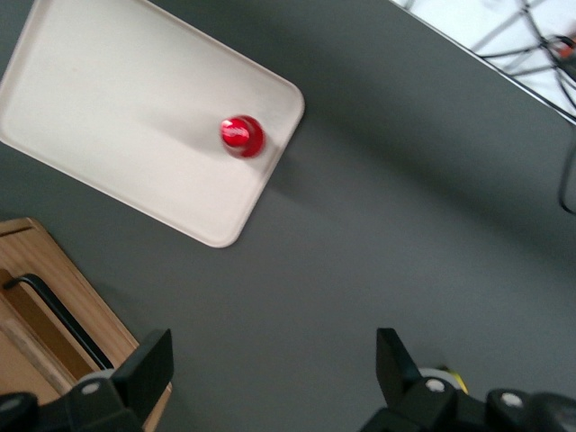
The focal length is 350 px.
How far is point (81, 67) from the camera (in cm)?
48.2
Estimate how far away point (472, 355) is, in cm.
59.5
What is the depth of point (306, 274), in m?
0.552
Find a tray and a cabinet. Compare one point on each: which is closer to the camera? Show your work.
Tray: at (108, 117), depth ~ 49.4 cm
Cabinet: at (40, 315), depth ~ 41.4 cm
Compare the depths: 41.4 < 49.4
Answer: cabinet
